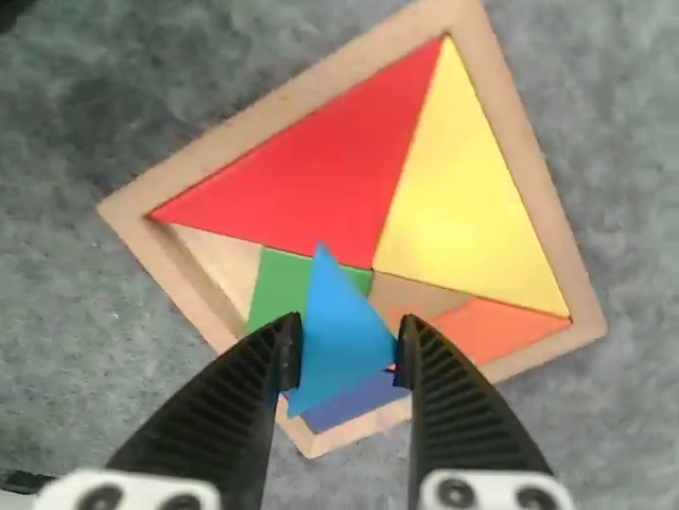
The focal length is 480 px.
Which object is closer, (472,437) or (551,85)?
(472,437)

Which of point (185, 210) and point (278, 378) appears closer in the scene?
point (278, 378)

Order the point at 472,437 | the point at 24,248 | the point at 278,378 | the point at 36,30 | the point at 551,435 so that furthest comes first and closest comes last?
the point at 551,435, the point at 24,248, the point at 36,30, the point at 278,378, the point at 472,437

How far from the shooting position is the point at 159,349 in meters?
0.176

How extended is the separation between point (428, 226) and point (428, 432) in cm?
7.2

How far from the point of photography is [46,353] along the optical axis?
0.580ft

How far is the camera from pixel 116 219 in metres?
0.147

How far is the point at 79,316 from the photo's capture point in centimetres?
17.0

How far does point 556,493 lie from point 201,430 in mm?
60

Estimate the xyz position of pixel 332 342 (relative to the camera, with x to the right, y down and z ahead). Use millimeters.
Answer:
(0, 24, 123)

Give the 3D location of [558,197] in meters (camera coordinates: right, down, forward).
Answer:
(0.067, -0.015, 0.144)

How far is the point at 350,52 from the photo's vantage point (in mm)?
127

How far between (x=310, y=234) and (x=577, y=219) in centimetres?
8.6

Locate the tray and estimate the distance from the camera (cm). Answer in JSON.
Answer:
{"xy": [125, 213], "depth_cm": 14.6}

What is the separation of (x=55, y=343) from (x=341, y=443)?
11.1 centimetres

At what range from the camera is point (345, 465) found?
202 millimetres

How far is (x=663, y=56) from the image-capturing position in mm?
136

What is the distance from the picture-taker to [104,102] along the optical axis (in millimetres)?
141
